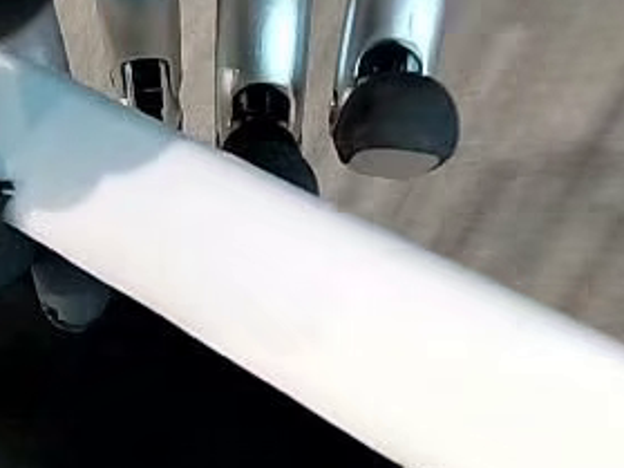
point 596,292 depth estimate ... 77 cm
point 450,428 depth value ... 9 cm
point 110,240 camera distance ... 10 cm
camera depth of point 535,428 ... 9 cm
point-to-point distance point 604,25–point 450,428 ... 80 cm
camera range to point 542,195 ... 82 cm
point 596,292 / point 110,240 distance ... 74 cm
